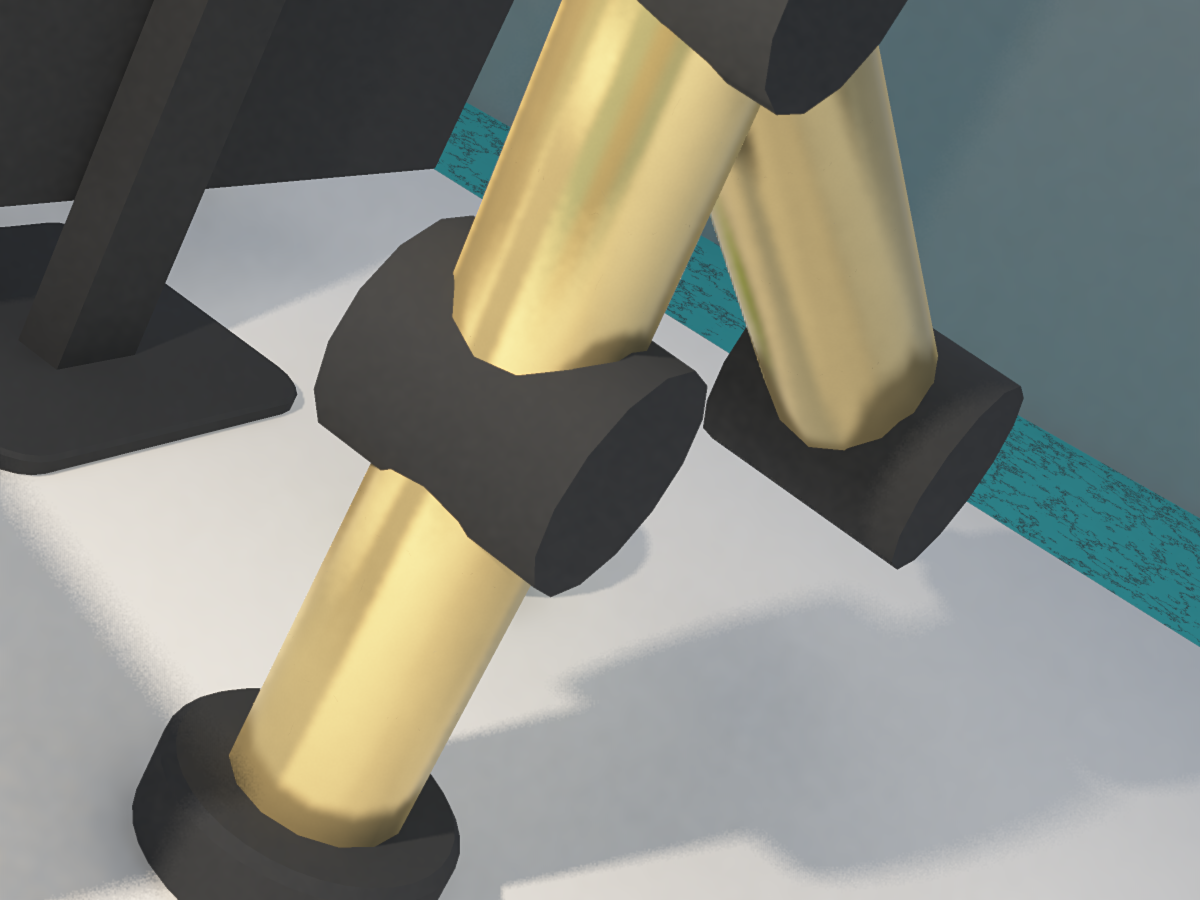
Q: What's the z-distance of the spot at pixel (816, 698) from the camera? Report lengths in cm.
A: 105.6
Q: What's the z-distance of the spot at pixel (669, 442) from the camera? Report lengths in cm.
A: 67.8
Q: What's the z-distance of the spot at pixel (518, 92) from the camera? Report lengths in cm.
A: 408.2
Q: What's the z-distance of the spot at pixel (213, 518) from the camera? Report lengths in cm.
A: 93.7
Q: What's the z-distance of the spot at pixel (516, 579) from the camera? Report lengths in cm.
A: 68.1
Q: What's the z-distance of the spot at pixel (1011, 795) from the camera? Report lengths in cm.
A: 106.3
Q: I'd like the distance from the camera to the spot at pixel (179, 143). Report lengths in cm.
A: 94.1
